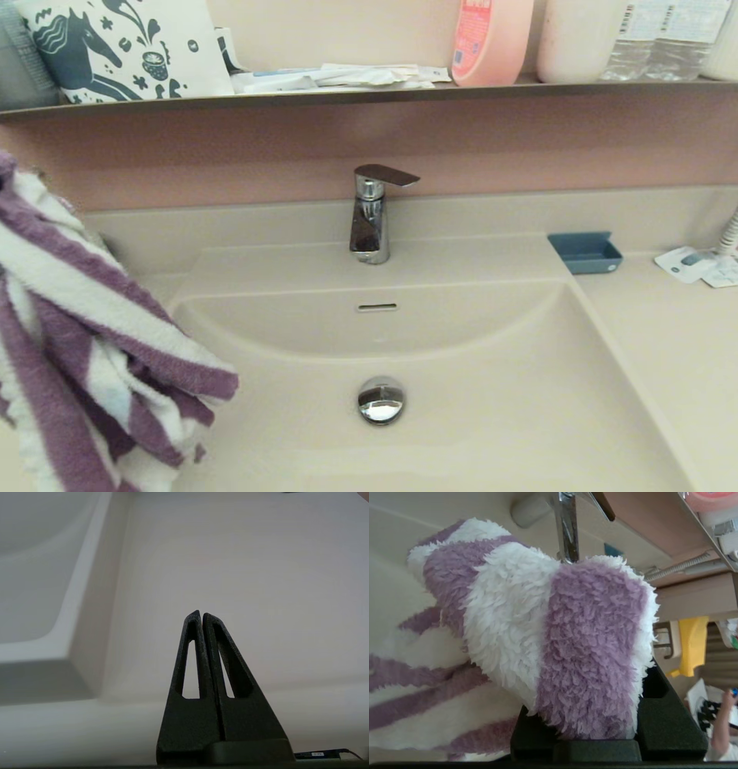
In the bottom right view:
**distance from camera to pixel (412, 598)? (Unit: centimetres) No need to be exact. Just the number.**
45

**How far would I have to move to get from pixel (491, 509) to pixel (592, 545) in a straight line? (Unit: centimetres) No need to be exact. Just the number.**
29

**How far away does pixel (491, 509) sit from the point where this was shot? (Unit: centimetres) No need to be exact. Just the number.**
46

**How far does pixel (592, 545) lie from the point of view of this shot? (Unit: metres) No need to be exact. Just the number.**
0.66

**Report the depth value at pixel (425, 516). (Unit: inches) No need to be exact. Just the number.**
15

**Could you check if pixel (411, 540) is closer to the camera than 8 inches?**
no

